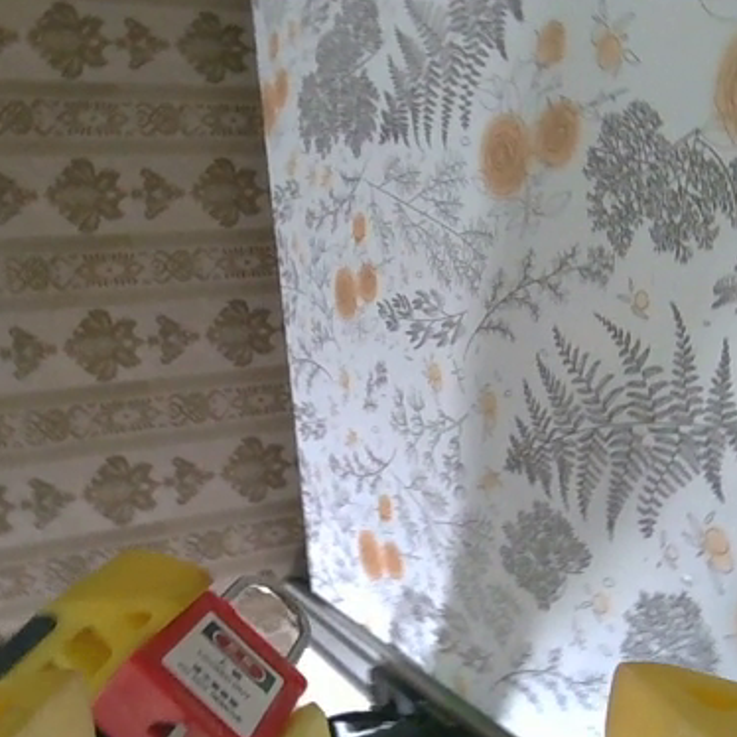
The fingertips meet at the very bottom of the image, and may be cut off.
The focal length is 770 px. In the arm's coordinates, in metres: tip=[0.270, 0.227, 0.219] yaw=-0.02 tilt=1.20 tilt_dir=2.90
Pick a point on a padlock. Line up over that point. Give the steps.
Padlock: pixel (209, 676)
Spot straight below the gripper: right of the image
Error right in the image ≈ -0.085 m
Error up in the image ≈ -0.045 m
Image right, in the arm's axes = (cos(yaw), sin(yaw)) = (cos(-0.02), sin(-0.02)) = (1.000, -0.020)
Image up, in the arm's axes = (-sin(yaw), cos(yaw)) = (0.020, 1.000)
Move = error right × image right + error up × image up = -0.085 × (1.000, -0.020) + (-0.045) × (0.020, 1.000) = (-0.086, -0.043) m
Goal = tip + move = (0.270, 0.227) + (-0.086, -0.043) = (0.184, 0.184) m
Distance to move = √((-0.086)² + (-0.043)²) = 0.096 m
Lined up before the move (within 0.02 m)? 0.096 ≥ 0.02, so no
